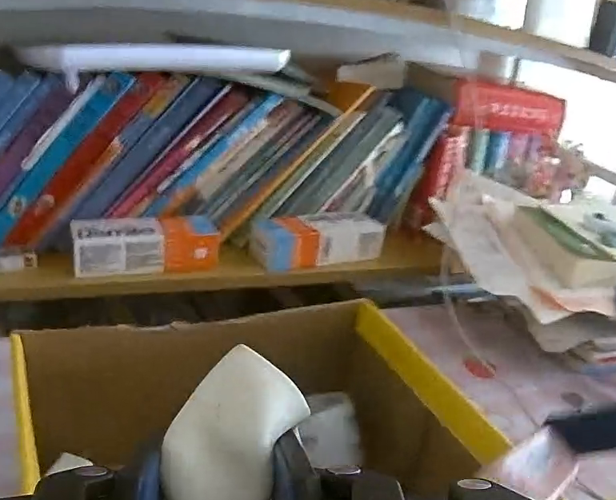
The camera's distance to the spot at (277,82) comes out to 60.3 centimetres.
The camera's distance to the spot at (527,382) comes out to 55.5 centimetres.
The camera's distance to the spot at (515,64) comes out to 94.5 centimetres.
